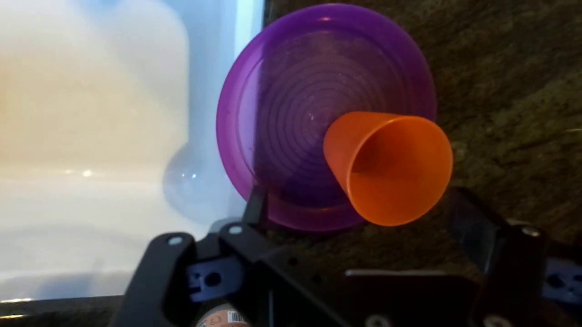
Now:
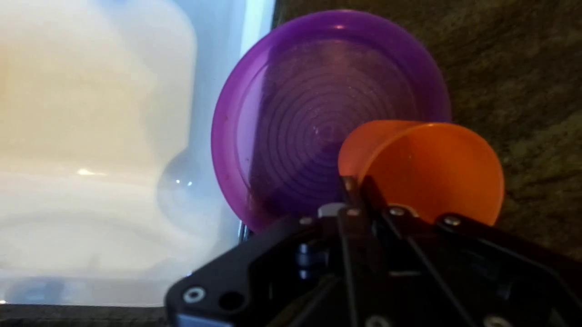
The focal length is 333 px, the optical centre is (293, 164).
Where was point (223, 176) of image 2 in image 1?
[230, 166]
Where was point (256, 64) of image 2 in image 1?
[252, 60]
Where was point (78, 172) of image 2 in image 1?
[82, 174]
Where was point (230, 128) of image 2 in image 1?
[233, 121]
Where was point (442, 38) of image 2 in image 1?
[422, 21]
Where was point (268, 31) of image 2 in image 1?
[260, 28]
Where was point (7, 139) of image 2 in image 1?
[14, 148]
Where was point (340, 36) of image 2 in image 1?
[328, 27]
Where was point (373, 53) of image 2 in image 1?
[360, 41]
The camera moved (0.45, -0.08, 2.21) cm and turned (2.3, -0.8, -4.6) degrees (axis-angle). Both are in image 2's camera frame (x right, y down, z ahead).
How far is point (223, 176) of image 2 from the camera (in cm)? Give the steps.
Same point in image 1: (230, 166)
Lens distortion: small
With the camera's turn undone = (230, 166) rotated by (-2.3, 0.8, 4.6) degrees = (234, 174)
Disparity in x = 234 − 223 = 11 px
Pixels from centre = 234 − 293 = -59 px
Depth = (focal length × move right − pixels from centre × move ahead) / disparity = (333 × 0.45 − (-59) × 2.21) / 11 = (149.85 − (-130.39)) / 11 = 280.24 / 11 = 25.5 cm
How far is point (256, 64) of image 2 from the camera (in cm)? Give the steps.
Same point in image 1: (252, 60)
Lens distortion: small
With the camera's turn undone = (252, 60) rotated by (-2.3, 0.8, 4.6) degrees = (265, 72)
Disparity in x = 265 − 256 = 9 px, too small to triangulate
Depth ≈ 24.2 cm
